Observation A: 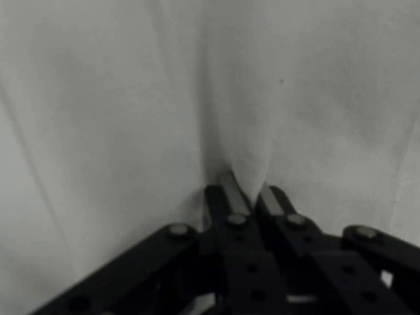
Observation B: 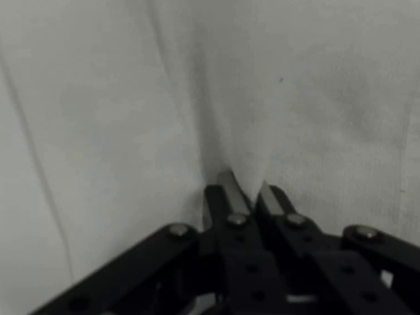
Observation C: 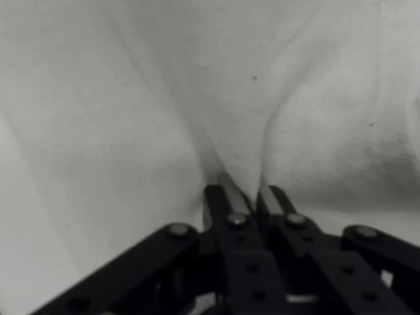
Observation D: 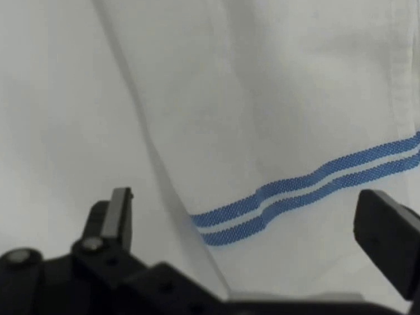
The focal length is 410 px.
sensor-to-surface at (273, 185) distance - 30.6 centimetres.
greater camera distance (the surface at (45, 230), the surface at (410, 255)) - The surface at (45, 230).
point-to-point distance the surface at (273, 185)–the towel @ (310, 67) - 8.7 centimetres.
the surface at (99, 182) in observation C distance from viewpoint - 16.6 centimetres.
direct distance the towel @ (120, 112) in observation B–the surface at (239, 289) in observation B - 9.5 centimetres.
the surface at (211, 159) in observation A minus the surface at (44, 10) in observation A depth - 2.4 centimetres.
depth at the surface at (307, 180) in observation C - 16.7 centimetres.
